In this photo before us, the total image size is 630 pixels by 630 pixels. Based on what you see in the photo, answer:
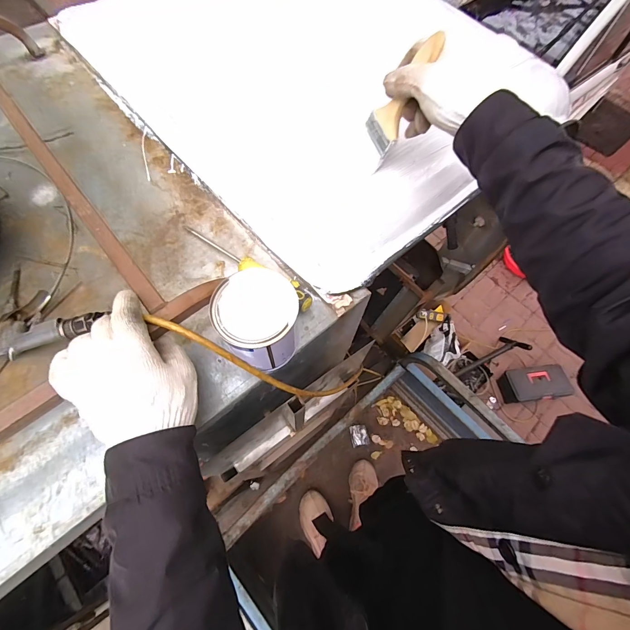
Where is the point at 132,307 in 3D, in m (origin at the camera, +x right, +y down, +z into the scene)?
(-0.180, -0.007, 0.330)

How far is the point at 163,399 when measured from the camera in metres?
0.302

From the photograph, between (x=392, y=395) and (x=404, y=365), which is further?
(x=392, y=395)

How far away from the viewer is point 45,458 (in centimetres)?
36.3

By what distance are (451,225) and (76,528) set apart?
1.297 metres

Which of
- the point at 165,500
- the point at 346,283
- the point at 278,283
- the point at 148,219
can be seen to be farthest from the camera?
the point at 148,219

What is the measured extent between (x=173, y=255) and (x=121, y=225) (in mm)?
97

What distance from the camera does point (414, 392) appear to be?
144.0cm

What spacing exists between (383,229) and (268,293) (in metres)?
0.210

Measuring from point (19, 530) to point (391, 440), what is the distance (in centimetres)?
128.4

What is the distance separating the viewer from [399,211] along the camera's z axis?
0.478 m

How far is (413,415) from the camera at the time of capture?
144.2cm

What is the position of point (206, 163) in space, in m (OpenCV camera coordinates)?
(-0.173, -0.241, 0.535)

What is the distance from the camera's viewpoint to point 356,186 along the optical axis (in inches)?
18.47

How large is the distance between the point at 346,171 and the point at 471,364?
1.794 meters

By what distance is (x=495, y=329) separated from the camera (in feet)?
6.918

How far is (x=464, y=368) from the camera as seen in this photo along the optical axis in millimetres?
1950

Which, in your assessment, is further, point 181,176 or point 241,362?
point 181,176

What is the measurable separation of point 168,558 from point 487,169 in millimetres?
455

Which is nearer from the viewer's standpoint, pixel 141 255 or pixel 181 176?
pixel 141 255

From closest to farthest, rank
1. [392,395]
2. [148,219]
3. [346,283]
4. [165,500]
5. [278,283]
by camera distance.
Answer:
[165,500] → [278,283] → [346,283] → [148,219] → [392,395]

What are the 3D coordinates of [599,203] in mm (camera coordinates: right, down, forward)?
(252, -99, 297)

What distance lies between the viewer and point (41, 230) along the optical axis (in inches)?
19.14
